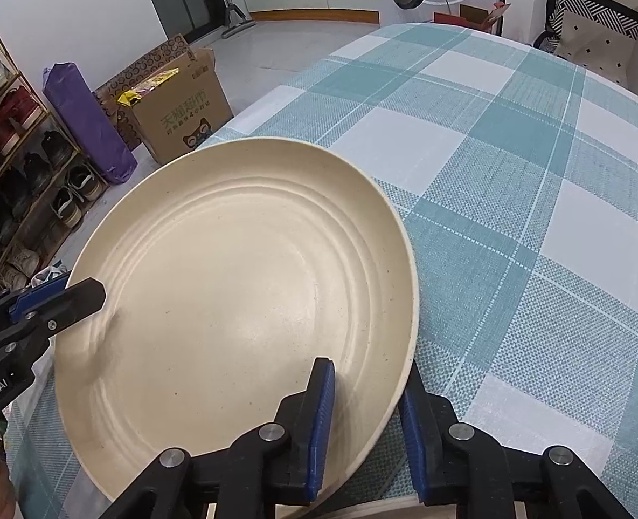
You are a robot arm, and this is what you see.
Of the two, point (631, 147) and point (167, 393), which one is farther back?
It would be point (631, 147).
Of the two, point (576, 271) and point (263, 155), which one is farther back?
It would be point (263, 155).
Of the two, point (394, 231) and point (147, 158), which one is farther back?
It would be point (147, 158).
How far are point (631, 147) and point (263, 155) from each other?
Estimated: 29.7 cm.
